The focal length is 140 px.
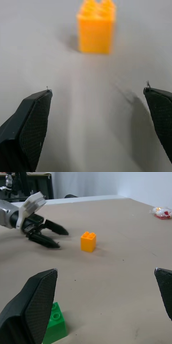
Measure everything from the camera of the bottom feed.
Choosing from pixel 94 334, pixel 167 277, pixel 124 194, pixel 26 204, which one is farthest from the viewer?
pixel 124 194

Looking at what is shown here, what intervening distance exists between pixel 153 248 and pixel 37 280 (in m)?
0.361

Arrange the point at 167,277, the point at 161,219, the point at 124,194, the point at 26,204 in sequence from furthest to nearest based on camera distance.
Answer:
the point at 124,194 → the point at 161,219 → the point at 26,204 → the point at 167,277

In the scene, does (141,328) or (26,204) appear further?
(26,204)

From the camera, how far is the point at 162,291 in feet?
0.294

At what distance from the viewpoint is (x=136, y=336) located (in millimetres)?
178

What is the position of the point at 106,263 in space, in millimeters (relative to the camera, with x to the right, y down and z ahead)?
(46, 11, 312)

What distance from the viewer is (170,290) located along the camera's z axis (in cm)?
8.0

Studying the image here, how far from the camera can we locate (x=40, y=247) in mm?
360

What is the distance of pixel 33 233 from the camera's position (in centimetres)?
34.6

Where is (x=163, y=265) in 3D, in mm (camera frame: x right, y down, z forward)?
(173, 17, 306)

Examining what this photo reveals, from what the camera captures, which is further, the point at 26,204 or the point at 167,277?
the point at 26,204

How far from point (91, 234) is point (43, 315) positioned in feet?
0.931

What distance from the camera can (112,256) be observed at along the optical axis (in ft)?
1.093

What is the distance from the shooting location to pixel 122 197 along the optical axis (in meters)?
0.875

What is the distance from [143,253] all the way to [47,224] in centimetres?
26.4

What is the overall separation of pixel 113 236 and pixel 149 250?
0.371 feet

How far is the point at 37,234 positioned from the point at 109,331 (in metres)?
0.267

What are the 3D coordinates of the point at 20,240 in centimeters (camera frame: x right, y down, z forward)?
(-17.6, -4.7, 38.8)

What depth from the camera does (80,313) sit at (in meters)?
0.209

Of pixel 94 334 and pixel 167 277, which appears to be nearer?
pixel 167 277

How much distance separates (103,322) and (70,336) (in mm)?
47

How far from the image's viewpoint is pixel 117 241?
1.301ft
